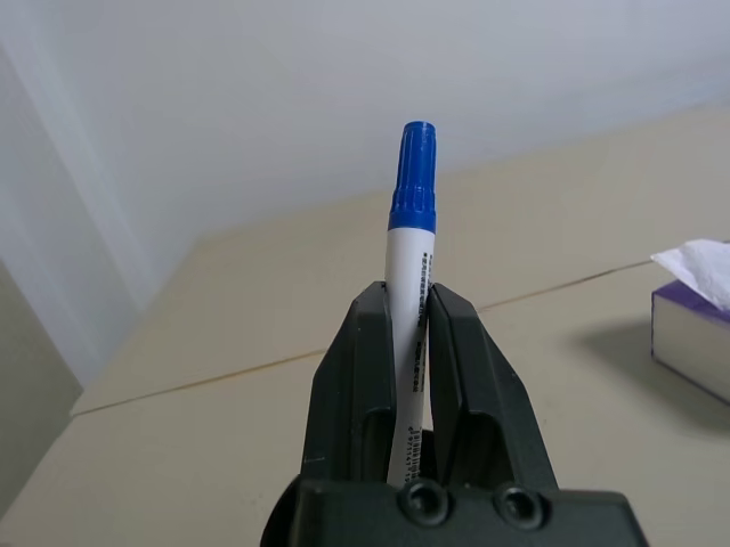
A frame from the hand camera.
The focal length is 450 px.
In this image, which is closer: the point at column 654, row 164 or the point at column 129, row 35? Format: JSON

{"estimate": "point at column 654, row 164"}

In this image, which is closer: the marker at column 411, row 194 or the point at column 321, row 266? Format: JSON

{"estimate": "marker at column 411, row 194"}

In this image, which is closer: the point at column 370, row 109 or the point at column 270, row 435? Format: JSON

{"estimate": "point at column 270, row 435"}

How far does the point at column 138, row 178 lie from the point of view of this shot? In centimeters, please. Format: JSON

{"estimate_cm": 79.6}

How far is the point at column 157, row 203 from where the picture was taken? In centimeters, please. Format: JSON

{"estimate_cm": 81.5}

